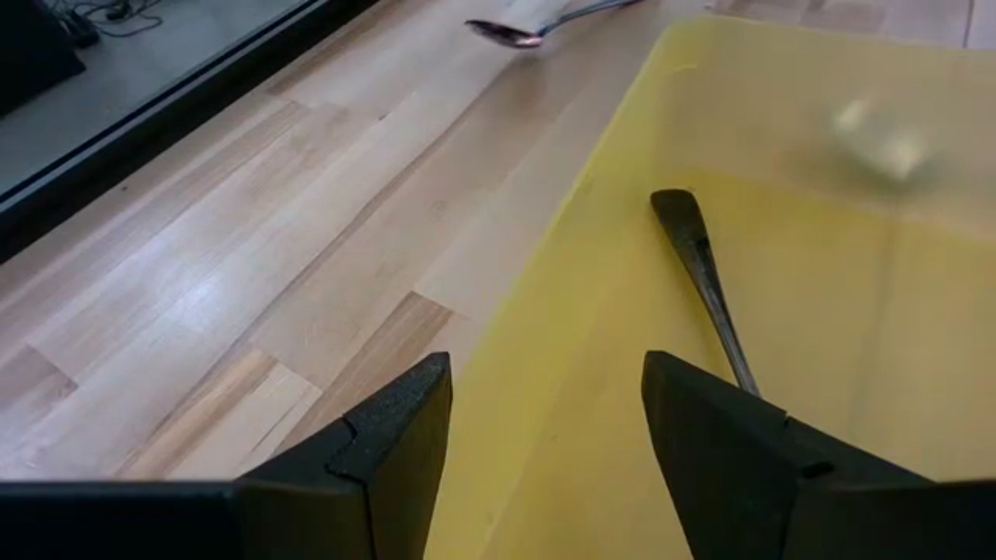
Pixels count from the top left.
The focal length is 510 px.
To line the gripper up with the silver spoon seen at 503,33, it should move 11 millimetres to the left and 96 millimetres up.
The lateral move that lines the hand up with the yellow plate seen at 856,255 is 134 millimetres to the right.
The forward distance from the fingertips along the tool axis to the yellow plate seen at 856,255 is 100 millimetres.
